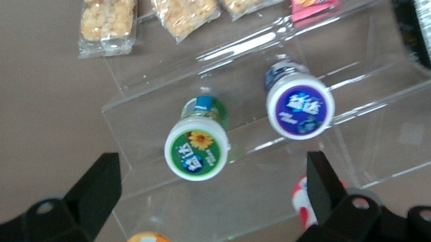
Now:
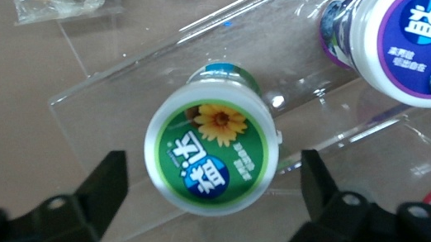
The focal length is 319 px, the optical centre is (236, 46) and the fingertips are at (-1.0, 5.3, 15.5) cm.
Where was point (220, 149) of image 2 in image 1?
[200, 151]
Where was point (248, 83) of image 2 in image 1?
[219, 113]
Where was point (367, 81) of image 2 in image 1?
[270, 124]
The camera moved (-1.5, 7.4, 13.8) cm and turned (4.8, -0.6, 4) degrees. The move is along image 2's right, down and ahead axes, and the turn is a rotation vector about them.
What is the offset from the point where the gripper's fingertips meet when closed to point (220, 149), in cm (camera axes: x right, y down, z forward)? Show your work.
Same point in image 1: (200, 151)
Lens distortion: small
Without the rotation = (200, 151) rotated by (-4.8, 0.6, -4) degrees = (211, 184)
Parallax in y = 184 - 149 = 35 px
Pixels from centre = 184 - 46 = 138 px
Depth = (focal length * move down - pixels from centre * move ahead) / parallax = (319 * 7.4 - 138 * 13.8) / 35 = (2360.6 - 1904.4) / 35 = 456.2 / 35 = 13.0 cm
Right of the camera = (x - centre x) * depth / focal length = (220 - 236) * 13.0 / 319 = -0.7 cm
Down from the camera = (y - centre y) * depth / focal length = (149 - 46) * 13.0 / 319 = 4.2 cm
From the fingertips = (right, down, depth) - fingertips = (-0.7, 4.2, 13.0) - (-1.0, 5.3, 15.5) = (0.3, -1.1, -2.5) cm
Between the fingers? maybe
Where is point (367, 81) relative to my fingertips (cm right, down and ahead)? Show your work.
Same point in image 1: (270, 124)
Lens distortion: small
Without the rotation = (270, 124) rotated by (-4.8, 0.6, -4) degrees = (281, 150)
Parallax in x = 281 - 367 = -86 px
Pixels from centre = 281 - 236 = 45 px
Depth = (focal length * move right - pixels from centre * move ahead) / parallax = (319 * (-1.5) - 45 * 13.8) / (-86) = (-478.5 - 621) / (-86) = -1099.5 / (-86) = 12.8 cm
Right of the camera = (x - centre x) * depth / focal length = (367 - 236) * 12.8 / 319 = 5.3 cm
Down from the camera = (y - centre y) * depth / focal length = (81 - 46) * 12.8 / 319 = 1.4 cm
From the fingertips = (right, down, depth) - fingertips = (5.3, 1.4, 12.8) - (-1.0, 5.3, 15.5) = (6.3, -3.9, -2.7) cm
Between the fingers? no
